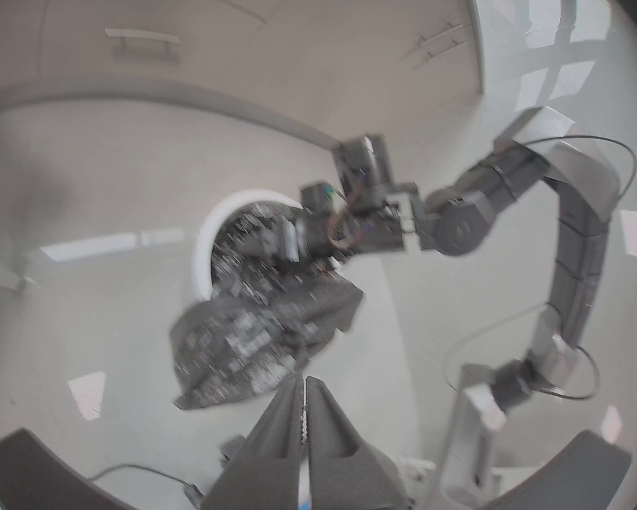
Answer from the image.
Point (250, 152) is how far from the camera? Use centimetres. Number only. 62.5
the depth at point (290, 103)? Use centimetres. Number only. 59.8
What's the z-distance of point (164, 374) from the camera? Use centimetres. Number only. 27.4
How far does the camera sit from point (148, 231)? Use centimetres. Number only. 33.6
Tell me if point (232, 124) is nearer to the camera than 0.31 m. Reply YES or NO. NO.
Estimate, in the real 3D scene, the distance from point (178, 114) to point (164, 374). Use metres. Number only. 0.667
